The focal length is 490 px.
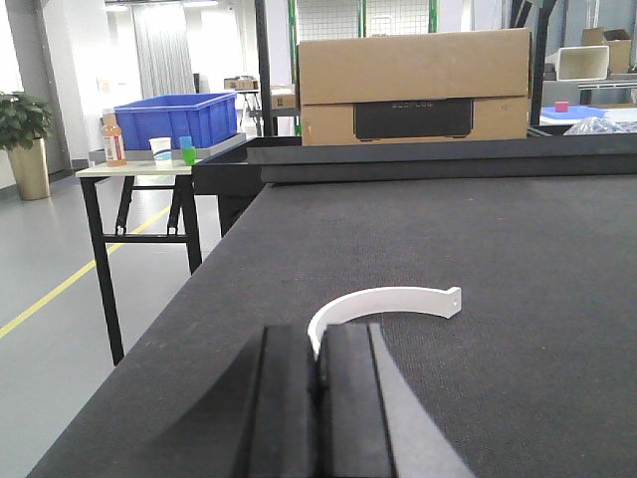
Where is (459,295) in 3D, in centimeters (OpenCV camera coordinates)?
(14.9, 7.9, 48.5)

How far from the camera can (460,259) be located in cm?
61.8

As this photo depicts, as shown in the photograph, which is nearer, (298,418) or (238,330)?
(298,418)

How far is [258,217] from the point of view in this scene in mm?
862

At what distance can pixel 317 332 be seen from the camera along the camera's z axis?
0.441 metres

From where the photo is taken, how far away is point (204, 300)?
557 millimetres

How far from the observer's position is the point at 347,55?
1.037m

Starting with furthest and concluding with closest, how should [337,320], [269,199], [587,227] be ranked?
[269,199] → [587,227] → [337,320]

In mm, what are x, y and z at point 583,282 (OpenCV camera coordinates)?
(297, 73, 533)

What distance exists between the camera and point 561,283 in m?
0.534

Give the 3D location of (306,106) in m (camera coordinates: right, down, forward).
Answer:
(-0.003, -0.237, 1.072)

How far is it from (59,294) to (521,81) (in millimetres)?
2427

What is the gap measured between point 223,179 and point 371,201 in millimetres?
774

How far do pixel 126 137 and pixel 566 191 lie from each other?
1.482 m

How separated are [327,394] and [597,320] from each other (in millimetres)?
458

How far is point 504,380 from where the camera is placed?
1.238ft

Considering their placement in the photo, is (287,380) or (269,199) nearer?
(287,380)

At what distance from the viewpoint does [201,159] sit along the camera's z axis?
5.829ft

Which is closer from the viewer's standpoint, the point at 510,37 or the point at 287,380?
the point at 287,380

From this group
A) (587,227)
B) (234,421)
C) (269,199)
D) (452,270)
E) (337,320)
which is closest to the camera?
(234,421)

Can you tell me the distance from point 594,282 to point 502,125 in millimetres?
571

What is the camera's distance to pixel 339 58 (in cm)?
104.0

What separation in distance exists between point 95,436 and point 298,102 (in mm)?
848
